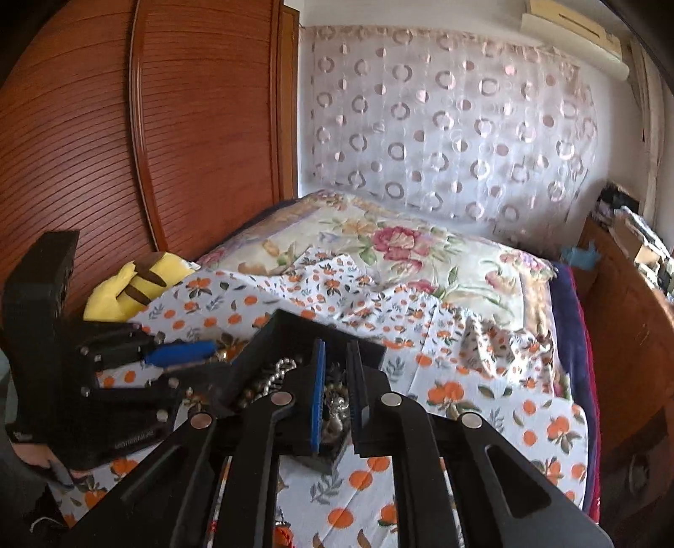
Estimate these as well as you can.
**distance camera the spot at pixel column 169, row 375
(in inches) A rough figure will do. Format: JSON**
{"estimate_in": 5}

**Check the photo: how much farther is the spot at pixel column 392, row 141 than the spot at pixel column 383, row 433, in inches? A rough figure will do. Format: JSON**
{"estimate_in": 65}

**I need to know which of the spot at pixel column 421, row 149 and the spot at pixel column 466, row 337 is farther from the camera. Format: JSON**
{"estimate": "spot at pixel column 421, row 149"}

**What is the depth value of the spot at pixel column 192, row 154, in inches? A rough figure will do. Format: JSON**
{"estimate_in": 30}

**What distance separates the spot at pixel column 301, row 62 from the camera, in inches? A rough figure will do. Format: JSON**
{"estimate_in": 62}

